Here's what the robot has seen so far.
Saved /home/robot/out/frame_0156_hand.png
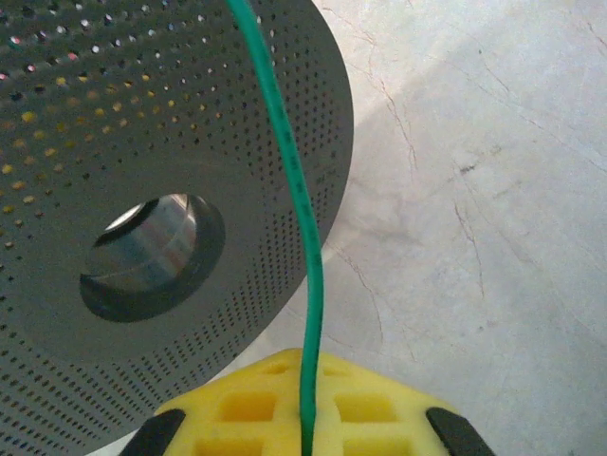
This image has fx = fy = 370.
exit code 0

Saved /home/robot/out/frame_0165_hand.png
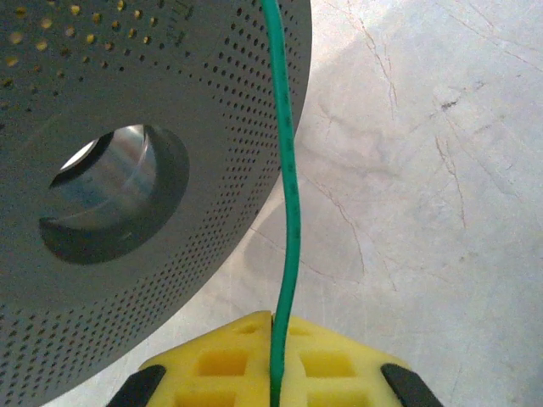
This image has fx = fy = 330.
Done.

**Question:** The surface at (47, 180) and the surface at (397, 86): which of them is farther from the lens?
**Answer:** the surface at (397, 86)

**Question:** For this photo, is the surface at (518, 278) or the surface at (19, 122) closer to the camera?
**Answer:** the surface at (19, 122)

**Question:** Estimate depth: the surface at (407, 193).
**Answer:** 18.0 centimeters

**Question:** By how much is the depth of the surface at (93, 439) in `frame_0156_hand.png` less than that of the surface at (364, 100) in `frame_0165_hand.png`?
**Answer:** 6.0 centimeters

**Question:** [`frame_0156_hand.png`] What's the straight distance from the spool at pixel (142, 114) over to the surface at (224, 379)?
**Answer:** 6.7 centimeters

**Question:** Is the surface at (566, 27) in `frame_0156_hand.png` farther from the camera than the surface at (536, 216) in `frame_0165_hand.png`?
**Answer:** yep

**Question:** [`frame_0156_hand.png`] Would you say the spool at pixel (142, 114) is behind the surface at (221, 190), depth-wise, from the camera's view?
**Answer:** nope

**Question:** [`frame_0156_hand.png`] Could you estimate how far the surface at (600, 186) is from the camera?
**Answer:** 17.8 centimeters

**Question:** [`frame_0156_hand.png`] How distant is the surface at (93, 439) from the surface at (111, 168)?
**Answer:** 11.5 centimeters

